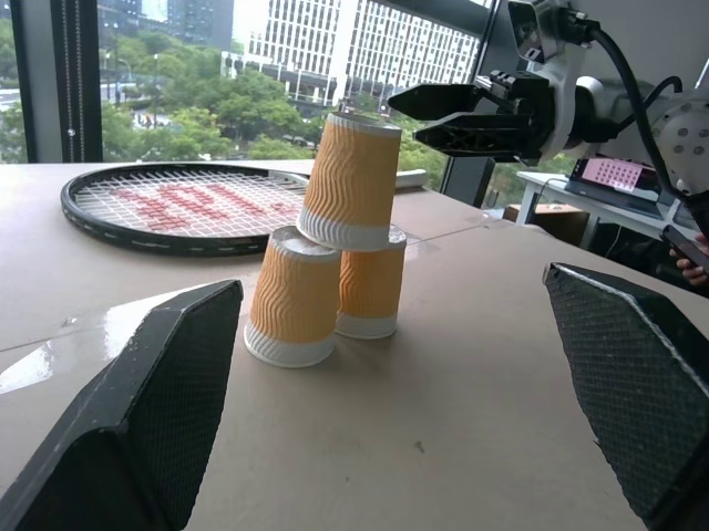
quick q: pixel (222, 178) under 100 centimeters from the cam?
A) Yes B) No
A
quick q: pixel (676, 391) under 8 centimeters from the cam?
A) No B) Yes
B
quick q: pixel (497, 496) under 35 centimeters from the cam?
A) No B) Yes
B
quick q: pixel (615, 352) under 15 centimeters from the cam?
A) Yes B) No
A
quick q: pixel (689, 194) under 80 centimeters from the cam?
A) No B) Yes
B
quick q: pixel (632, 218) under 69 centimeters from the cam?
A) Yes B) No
B
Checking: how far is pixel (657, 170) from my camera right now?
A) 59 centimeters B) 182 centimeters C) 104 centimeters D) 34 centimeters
D
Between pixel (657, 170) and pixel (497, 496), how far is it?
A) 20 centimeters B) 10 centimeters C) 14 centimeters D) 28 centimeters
D
